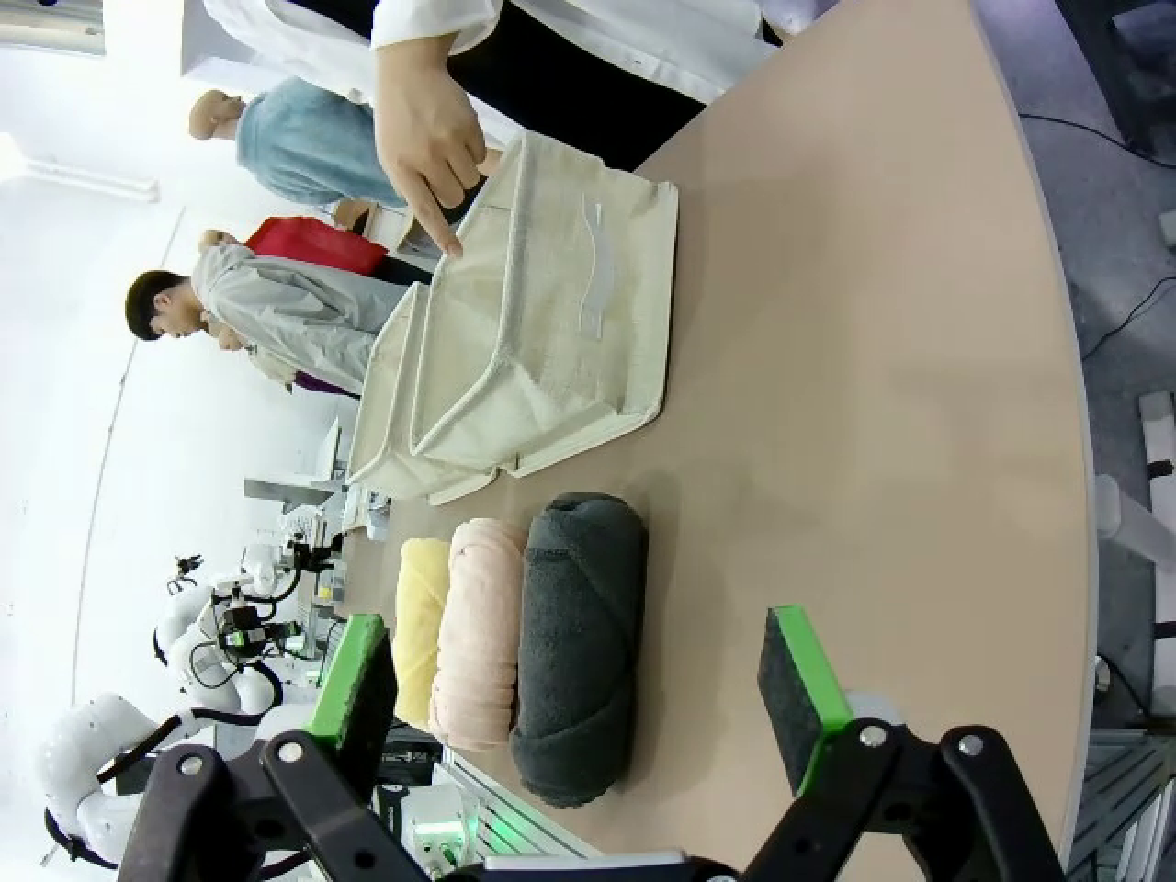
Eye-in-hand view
Which direction on screen, down or up, brings the dark grey towel at 585,546 to the pale pink towel at 471,702?
a) up
b) down
Answer: b
Is the pale yellow towel at 423,587 at a smaller or larger distance from the camera than the dark grey towel at 585,546? Pick closer or farther.
a) closer
b) farther
Answer: b
Is the dark grey towel at 585,546 wider than 10 cm in width?
a) Yes
b) No
Answer: b
how far and which way, in camera directions (left/right, up/down, forward/back), is the pale yellow towel at 423,587 from the pale pink towel at 471,702?
a) right: 9 cm / down: 7 cm / forward: 18 cm
b) left: 9 cm / down: 7 cm / forward: 18 cm
c) right: 9 cm / up: 7 cm / forward: 18 cm
d) left: 9 cm / up: 7 cm / forward: 18 cm
Answer: d
